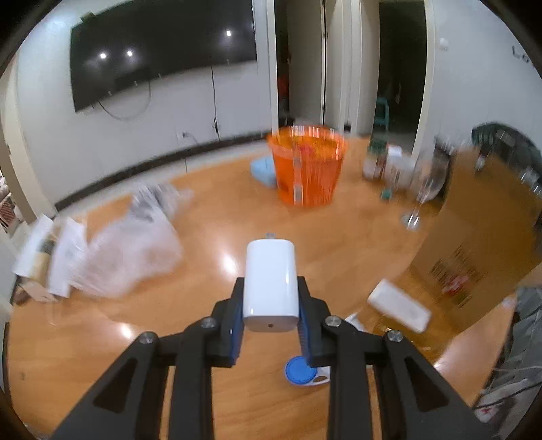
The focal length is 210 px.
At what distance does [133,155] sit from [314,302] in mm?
1985

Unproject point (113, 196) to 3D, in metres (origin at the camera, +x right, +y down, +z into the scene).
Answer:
(-1.314, -0.278, 1.369)

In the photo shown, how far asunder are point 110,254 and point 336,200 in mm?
382

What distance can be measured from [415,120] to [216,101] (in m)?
3.468

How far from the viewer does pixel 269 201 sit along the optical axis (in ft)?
1.243

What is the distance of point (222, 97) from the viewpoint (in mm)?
1508

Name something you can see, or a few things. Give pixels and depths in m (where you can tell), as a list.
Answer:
- orange cup (307,165): 0.295 m
- counter (236,216): 0.350 m
- cardboard box (481,243)
- white case (399,304): 0.196 m

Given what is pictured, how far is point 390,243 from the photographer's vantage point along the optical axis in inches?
11.43

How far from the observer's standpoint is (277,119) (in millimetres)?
1872

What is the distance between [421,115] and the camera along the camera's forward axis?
126.0 centimetres

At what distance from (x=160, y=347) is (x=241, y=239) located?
0.247m

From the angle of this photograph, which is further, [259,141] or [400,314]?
[259,141]

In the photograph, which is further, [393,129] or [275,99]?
[393,129]

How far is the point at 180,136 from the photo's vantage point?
1.586 meters

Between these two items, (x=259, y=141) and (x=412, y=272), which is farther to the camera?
(x=259, y=141)

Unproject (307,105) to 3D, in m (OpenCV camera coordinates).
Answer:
(0.521, -1.725, 2.496)

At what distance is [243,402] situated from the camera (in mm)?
146

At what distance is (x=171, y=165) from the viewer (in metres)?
1.674
